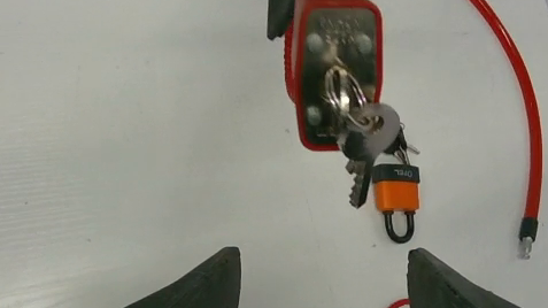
Q1. Can you estimate how long the orange padlock is (centimeters)? Tell me briefly.
A1. 7.1cm or so.

Q2. How far away from the viewer does the orange padlock sit (centimeters)? Tell me briefly.
A2. Close to 41.2cm.

